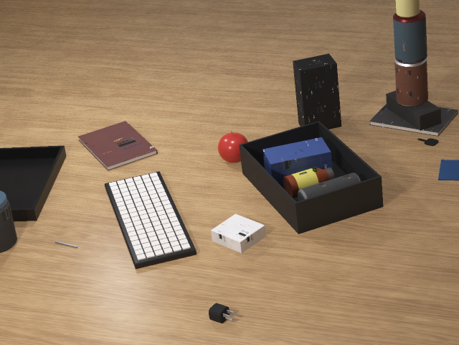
(1) What distance is the can at (411, 83) from the camera at? Report lengths in feet. Round it.
Solution: 10ft.
(2) Work out how far the spot at pixel (290, 215) is from the camera's viewpoint. Report lengths in feet. Round it.
Solution: 9ft.
(3) Estimate the distance that separates the book at (117, 145) and the can at (411, 83). Report lengths in feet. Round it.
Solution: 2ft.
